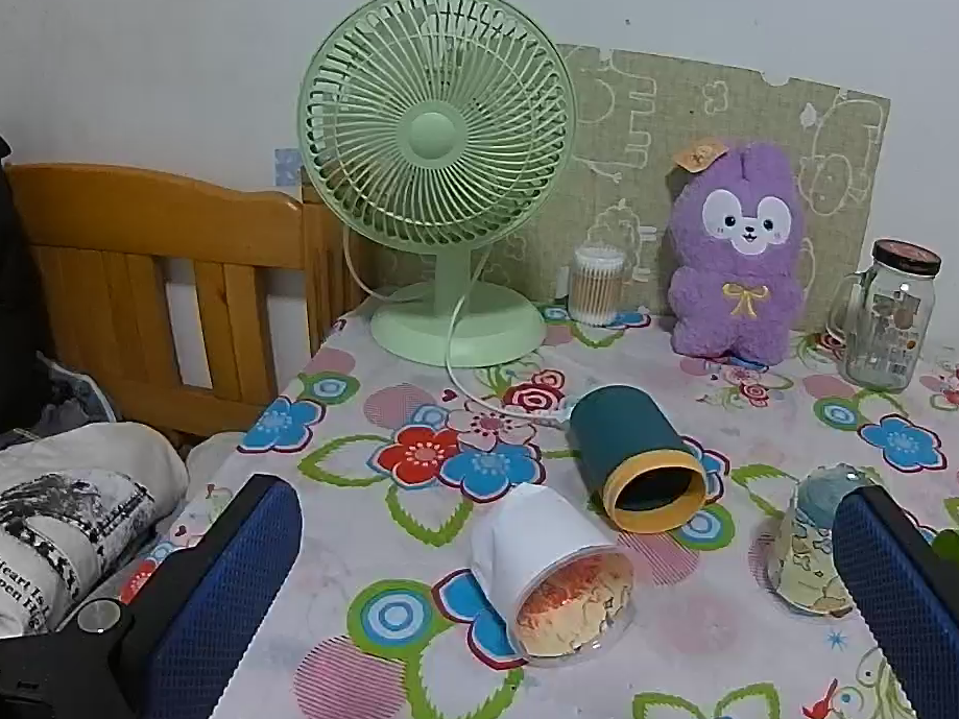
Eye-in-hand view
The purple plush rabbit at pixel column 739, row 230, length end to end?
It's about 20.9cm long.
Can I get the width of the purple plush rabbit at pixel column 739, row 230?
Approximately 12.2cm.
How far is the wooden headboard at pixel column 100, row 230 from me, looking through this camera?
68.9cm or so.
